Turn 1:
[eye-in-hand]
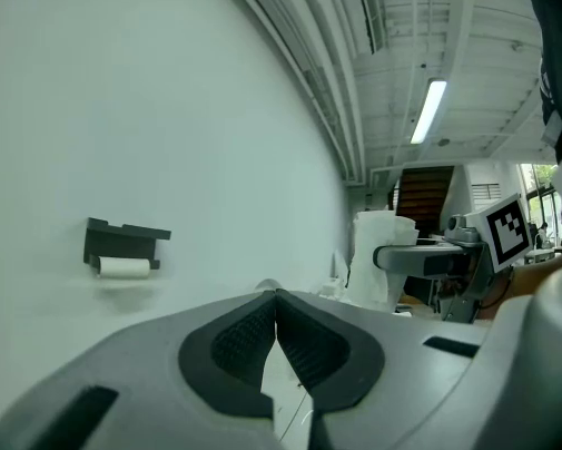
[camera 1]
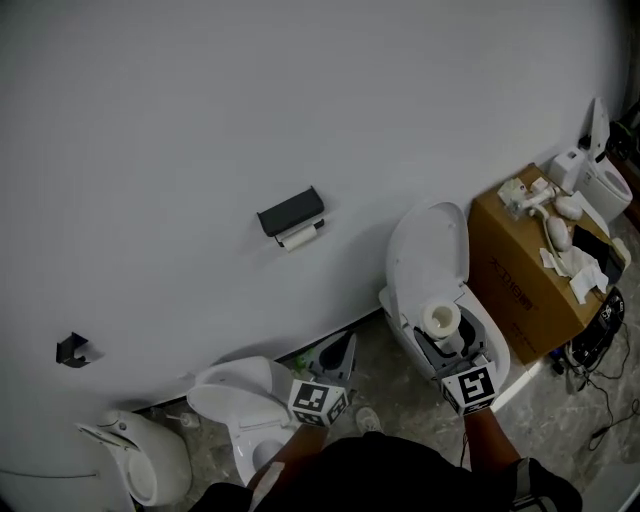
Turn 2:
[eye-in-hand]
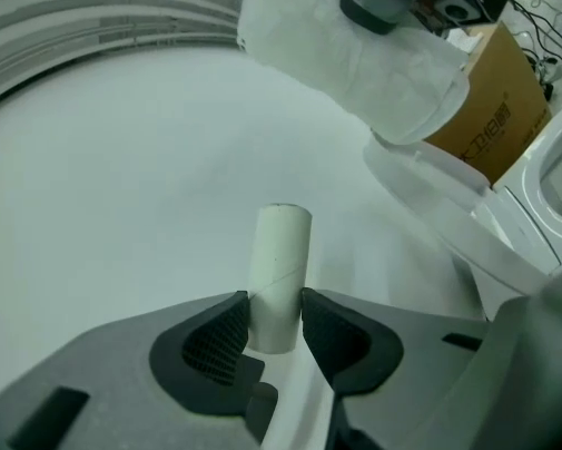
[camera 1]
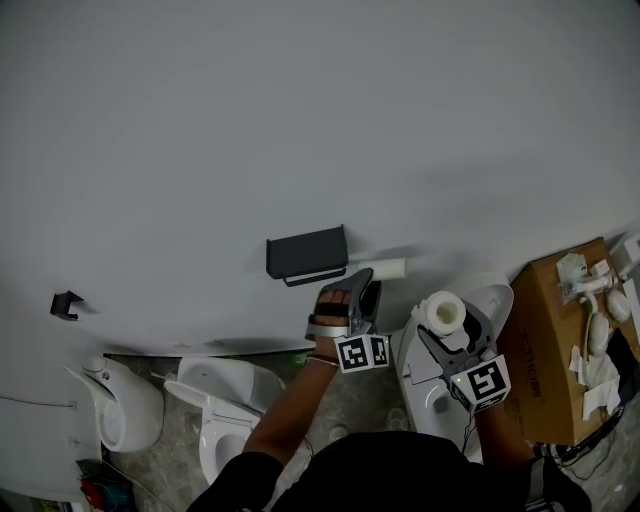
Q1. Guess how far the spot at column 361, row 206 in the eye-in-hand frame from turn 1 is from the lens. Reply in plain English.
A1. Approximately 462.5cm.

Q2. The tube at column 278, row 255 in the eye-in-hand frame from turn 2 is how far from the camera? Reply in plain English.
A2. Close to 10.8cm.

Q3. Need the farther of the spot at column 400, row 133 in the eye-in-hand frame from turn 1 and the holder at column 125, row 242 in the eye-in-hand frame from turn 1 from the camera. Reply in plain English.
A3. The spot at column 400, row 133 in the eye-in-hand frame from turn 1 is the more distant one.

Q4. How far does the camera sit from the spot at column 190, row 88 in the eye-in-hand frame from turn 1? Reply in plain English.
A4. Maybe 43.4cm.

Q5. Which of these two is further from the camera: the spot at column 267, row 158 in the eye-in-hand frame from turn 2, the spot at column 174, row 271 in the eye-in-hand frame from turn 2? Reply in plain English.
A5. My answer is the spot at column 267, row 158 in the eye-in-hand frame from turn 2.

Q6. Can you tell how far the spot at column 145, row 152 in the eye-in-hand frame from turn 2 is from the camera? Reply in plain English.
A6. 26.7cm or so.

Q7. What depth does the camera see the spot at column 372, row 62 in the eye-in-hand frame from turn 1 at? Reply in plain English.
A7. 120.9cm, roughly.

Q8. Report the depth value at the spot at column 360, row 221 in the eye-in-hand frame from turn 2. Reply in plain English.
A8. 38.4cm from the camera.

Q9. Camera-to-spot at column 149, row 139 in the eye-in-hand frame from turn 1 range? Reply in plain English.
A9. It's roughly 34.8cm from the lens.

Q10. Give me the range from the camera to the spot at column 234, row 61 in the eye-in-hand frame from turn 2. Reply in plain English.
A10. Its depth is about 93.4cm.

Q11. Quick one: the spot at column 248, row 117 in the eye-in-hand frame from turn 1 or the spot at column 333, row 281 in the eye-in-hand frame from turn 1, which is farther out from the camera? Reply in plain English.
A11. The spot at column 333, row 281 in the eye-in-hand frame from turn 1 is more distant.

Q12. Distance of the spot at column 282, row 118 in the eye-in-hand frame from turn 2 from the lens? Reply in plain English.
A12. Around 56.1cm.

